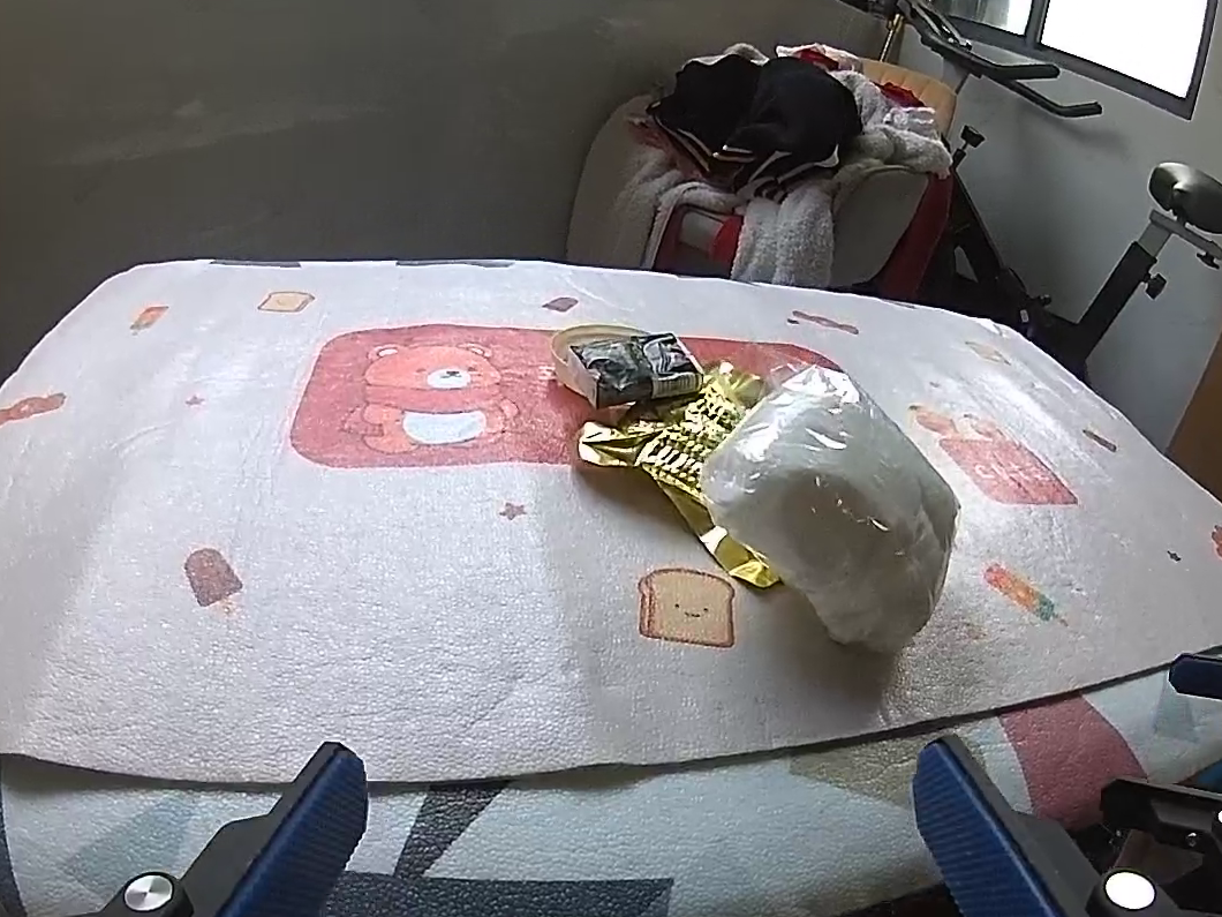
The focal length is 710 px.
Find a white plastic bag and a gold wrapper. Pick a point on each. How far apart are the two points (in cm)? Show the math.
White plastic bag: at (815, 482), depth ≈ 25.0 cm
Gold wrapper: at (669, 441), depth ≈ 35.2 cm
Gap in the image plane ≈ 5.6 cm
Depth gap = 35.2 - 25.0 = 10.2 cm
Straight-line distance = √(gap in the image plane² + depth gap²) = √(5.6² + 10.2²) = 11.6 cm
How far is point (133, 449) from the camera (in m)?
0.31
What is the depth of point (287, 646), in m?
0.24
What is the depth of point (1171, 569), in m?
0.38
